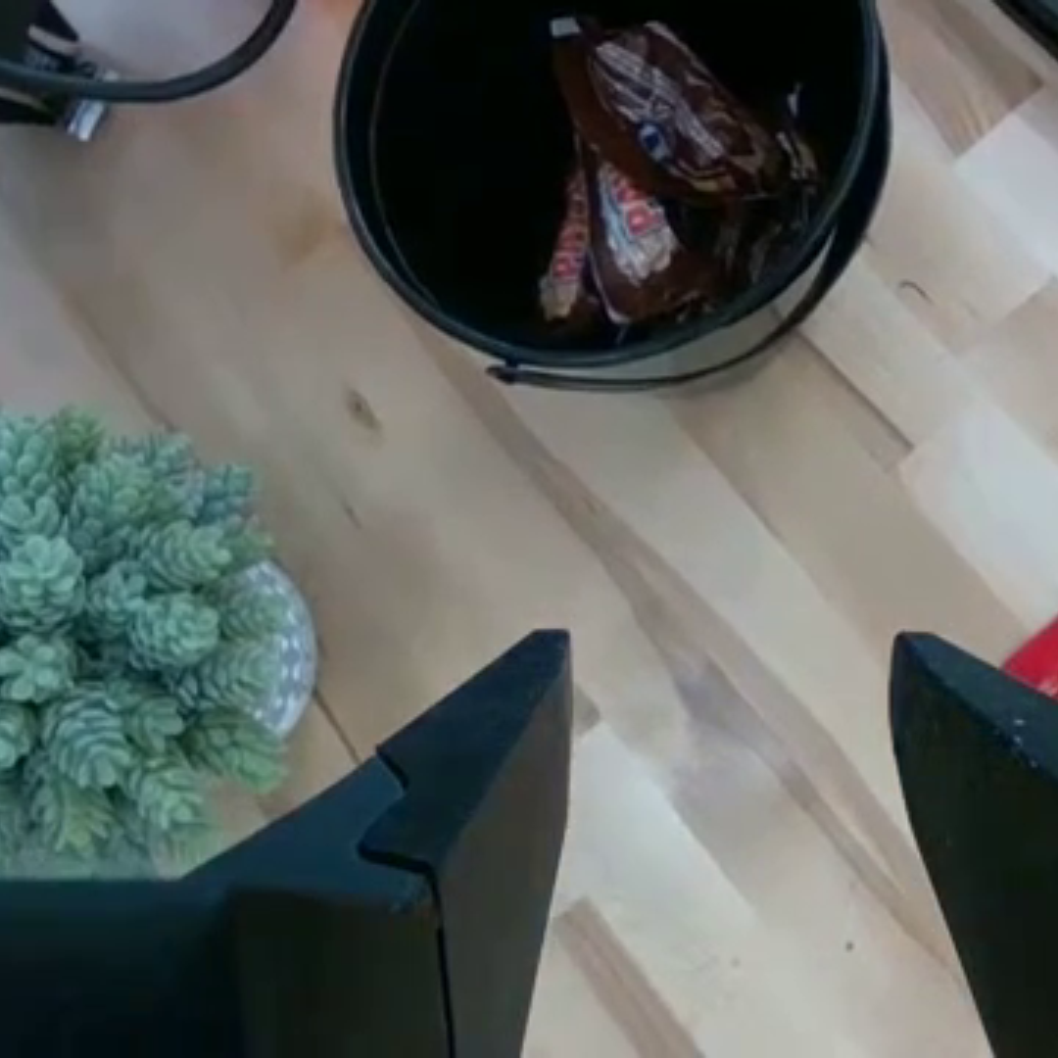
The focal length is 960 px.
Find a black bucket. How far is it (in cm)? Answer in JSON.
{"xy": [451, 107], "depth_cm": 29.4}
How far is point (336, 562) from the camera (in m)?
0.372
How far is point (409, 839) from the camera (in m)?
0.063
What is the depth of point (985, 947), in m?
0.083
